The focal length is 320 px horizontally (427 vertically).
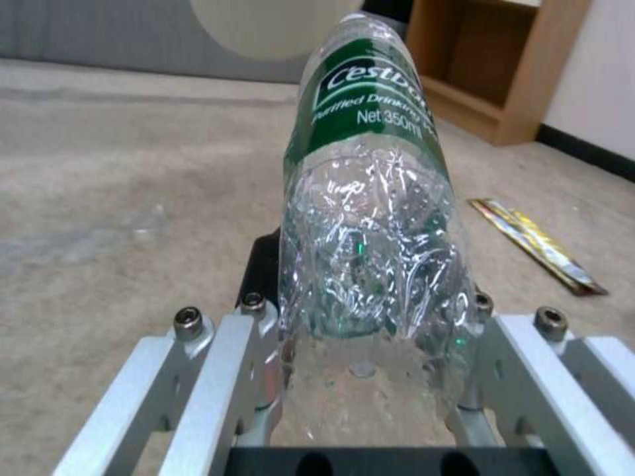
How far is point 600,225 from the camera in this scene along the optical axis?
0.650m

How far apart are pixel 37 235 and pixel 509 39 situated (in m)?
1.276

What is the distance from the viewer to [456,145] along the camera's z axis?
867mm

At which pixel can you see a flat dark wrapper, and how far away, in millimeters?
(537, 245), 501 millimeters

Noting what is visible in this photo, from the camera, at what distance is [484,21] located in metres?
1.121

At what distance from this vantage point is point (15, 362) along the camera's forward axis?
0.708ft

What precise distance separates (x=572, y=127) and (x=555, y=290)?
0.871m

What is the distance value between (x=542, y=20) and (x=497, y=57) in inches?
8.68

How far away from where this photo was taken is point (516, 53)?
1.042 metres

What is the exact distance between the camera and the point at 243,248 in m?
0.350

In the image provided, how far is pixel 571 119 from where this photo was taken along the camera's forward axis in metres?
1.047

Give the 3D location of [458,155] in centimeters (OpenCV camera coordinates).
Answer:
(34.9, -15.7, 79.6)

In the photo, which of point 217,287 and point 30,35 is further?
point 30,35

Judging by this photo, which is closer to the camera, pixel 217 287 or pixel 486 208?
pixel 217 287

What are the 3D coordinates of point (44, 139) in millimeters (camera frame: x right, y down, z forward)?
(-363, -99, 426)

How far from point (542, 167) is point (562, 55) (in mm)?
372

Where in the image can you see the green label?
[360, 100]

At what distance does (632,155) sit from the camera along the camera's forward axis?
95.1 centimetres

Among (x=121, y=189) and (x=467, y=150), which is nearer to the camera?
(x=121, y=189)
